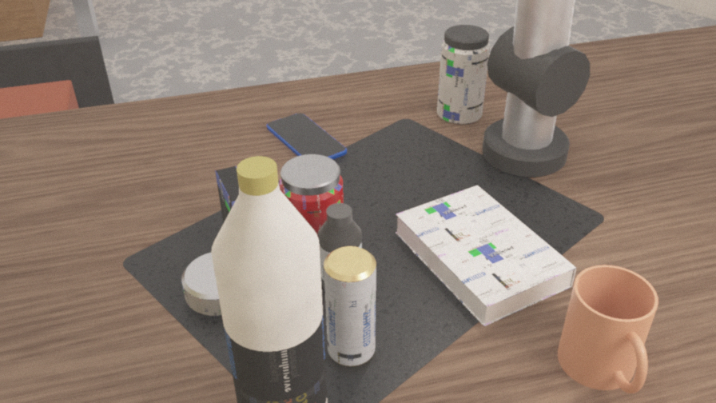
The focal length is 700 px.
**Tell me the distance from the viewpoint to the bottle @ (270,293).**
54.3 cm

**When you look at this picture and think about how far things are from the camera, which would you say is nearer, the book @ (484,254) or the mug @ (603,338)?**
the mug

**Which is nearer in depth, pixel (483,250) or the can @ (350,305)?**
the can @ (350,305)

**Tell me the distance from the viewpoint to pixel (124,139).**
115.1 cm

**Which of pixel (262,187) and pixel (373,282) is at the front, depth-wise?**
pixel (262,187)

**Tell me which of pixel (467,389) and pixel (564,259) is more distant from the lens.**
pixel (564,259)

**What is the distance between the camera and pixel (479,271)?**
84.1 cm

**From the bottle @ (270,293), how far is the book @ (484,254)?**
39.3 cm

